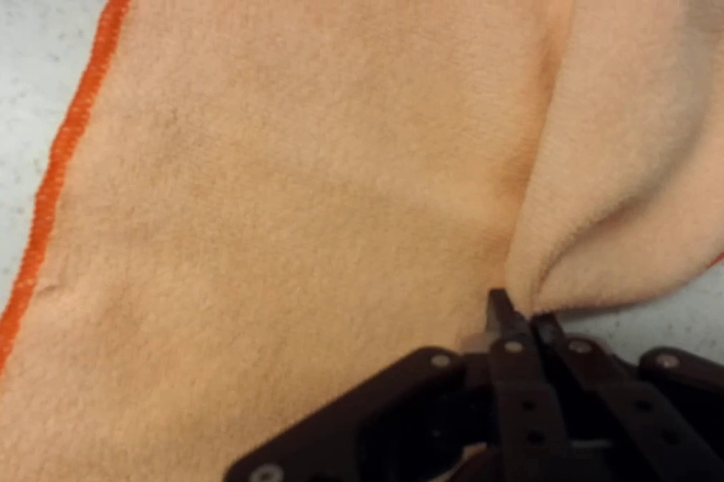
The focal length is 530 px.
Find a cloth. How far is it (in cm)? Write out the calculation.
Pixel: (352, 160)
Opposite edges: (25, 258), (717, 258)
Size in pixels = 717 - 25 = 692 px
Real size ≈ 21.6 cm
Depth = focal length × real size / size in pixels = 530 × 21.6 / 692 = 16.5 cm
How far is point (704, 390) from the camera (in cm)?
11.0
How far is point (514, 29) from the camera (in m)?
0.172
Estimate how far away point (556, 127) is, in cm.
15.9
